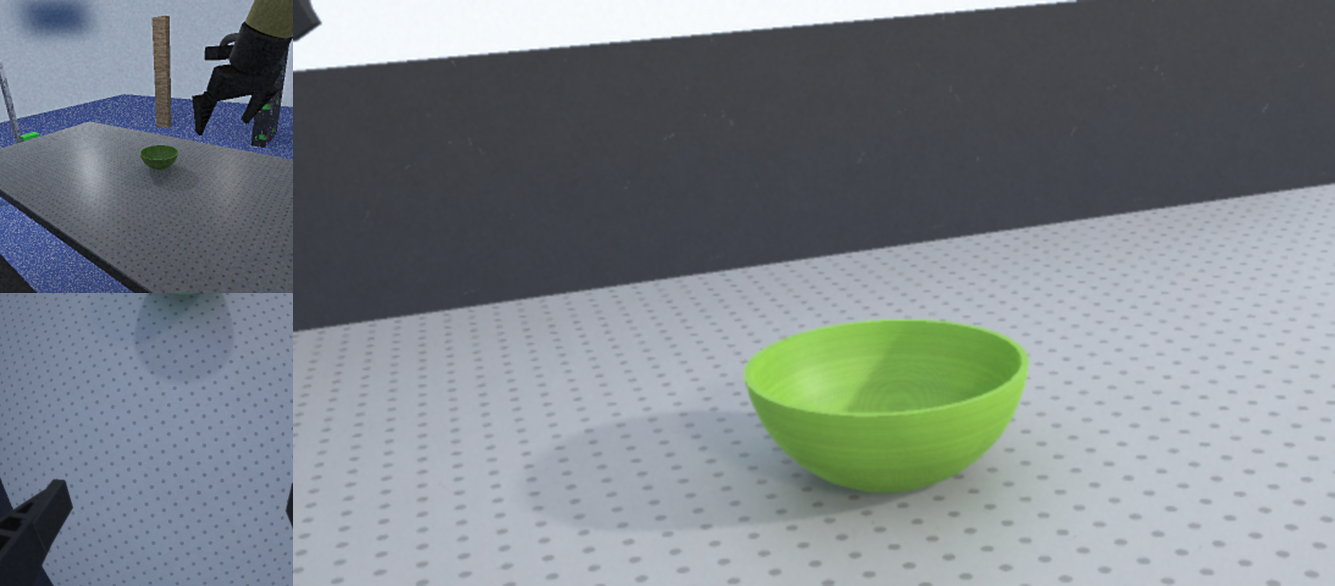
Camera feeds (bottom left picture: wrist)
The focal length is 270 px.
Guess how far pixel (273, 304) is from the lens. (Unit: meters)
Roughly 0.306 meters from the viewpoint.

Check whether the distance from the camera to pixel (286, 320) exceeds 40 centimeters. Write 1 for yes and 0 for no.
0

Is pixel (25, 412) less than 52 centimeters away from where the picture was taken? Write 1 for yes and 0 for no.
1

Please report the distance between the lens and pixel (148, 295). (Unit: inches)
Approximately 13.2 inches.

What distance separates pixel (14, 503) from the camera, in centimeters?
It's 34.6 centimeters away.

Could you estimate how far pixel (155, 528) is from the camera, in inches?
The depth is 12.2 inches.

